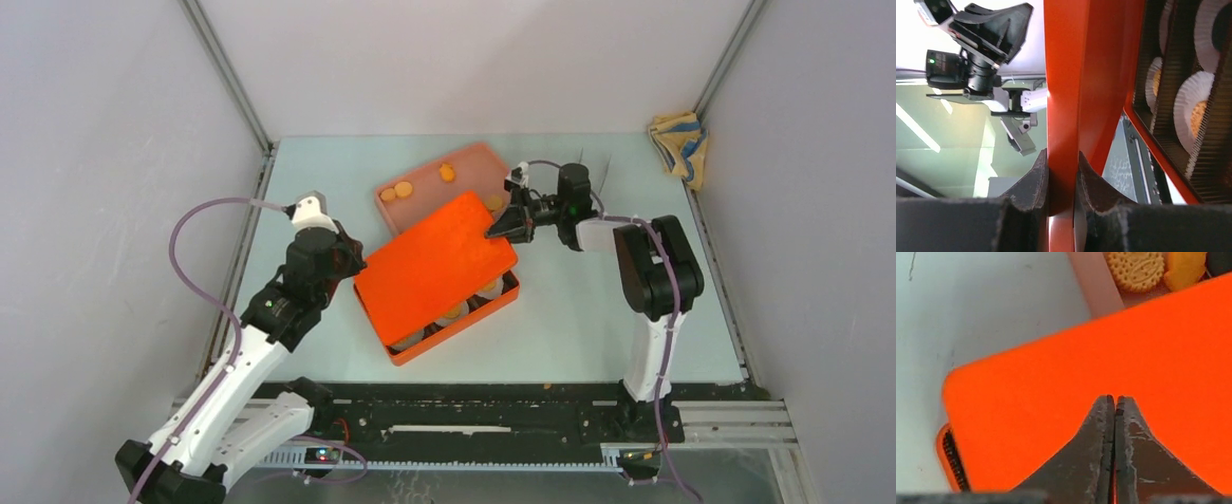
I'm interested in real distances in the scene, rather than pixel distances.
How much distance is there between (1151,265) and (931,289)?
6.53 inches

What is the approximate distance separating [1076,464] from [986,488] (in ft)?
0.594

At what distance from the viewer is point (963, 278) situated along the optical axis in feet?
1.206

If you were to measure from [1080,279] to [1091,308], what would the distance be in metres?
0.025

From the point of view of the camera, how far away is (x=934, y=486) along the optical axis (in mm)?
339

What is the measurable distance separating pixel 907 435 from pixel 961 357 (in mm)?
63

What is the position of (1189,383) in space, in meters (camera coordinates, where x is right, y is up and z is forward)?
(0.069, -0.003, 0.260)

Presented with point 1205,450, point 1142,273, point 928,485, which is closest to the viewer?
point 1205,450

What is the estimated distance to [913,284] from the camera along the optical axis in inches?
14.09

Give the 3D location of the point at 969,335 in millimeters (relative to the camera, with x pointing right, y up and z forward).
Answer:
(-67, 31, 361)

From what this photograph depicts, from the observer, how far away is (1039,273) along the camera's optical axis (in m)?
0.383

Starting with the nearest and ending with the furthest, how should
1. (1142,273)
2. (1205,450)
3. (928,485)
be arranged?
(1205,450) → (928,485) → (1142,273)

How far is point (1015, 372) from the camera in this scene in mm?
268

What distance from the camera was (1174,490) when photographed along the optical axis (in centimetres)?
7.9

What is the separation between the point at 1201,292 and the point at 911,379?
0.669 ft

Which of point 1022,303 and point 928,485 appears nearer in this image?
point 928,485

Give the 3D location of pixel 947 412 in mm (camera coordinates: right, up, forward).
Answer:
(-61, -18, 272)

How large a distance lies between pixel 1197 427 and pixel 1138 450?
6.62 inches

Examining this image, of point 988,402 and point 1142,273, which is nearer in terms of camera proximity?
point 988,402

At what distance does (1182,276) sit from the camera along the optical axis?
380 millimetres

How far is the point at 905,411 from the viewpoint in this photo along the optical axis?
1.125 ft

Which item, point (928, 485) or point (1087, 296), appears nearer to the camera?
point (928, 485)

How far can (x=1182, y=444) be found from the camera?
257mm
